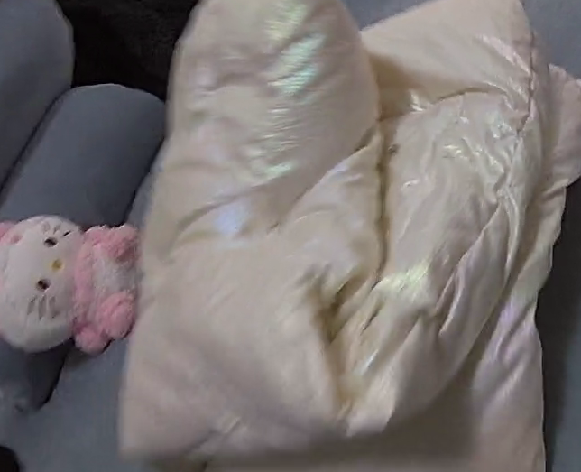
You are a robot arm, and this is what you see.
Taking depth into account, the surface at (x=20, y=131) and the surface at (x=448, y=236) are 79.7 cm apart.
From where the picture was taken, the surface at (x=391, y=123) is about 30.1 cm away.
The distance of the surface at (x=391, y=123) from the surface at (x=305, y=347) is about 14.0 cm.
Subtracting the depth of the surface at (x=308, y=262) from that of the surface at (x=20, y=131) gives 57.4 cm.
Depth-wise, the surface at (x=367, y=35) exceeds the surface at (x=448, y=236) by 11.4 cm.
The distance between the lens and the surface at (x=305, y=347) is 22.9 cm.
